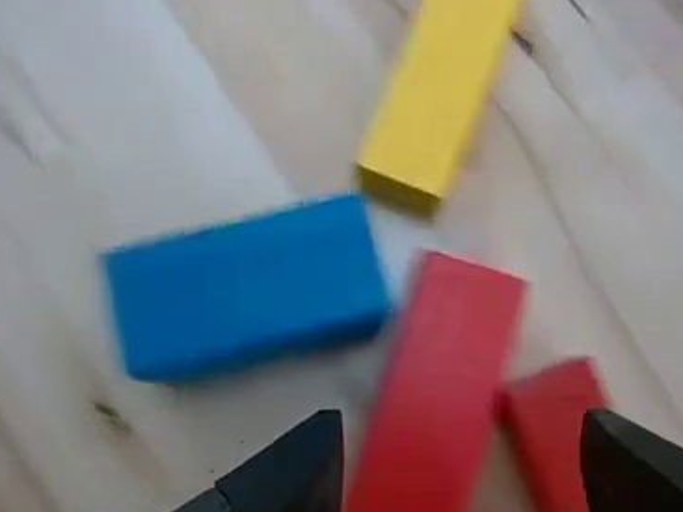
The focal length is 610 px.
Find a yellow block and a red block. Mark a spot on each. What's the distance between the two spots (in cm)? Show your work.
Yellow block: at (436, 92), depth: about 15.6 cm
Red block: at (432, 423), depth: about 14.6 cm
Offset across the image: about 8.5 cm
Depth offset = 15.6 - 14.6 = 1.0 cm
Straight-line distance = sqrt(offset across the image^2 + depth offset^2) = sqrt(8.5^2 + 1.0^2) = 8.6 cm
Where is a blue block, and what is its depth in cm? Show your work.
Location: (254, 291)
Opposite edges: (116, 322), (377, 260)
Span in the image = sqrt((377 - 116)^2 + (322 - 260)^2) = 268 px
Physical span: about 5.9 cm
Distance from the camera = focal length * physical span / span in the image = 610 * 5.9 / 268 = 13.4 cm
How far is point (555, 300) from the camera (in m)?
0.17
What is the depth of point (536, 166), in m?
0.17
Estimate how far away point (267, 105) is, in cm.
16.9
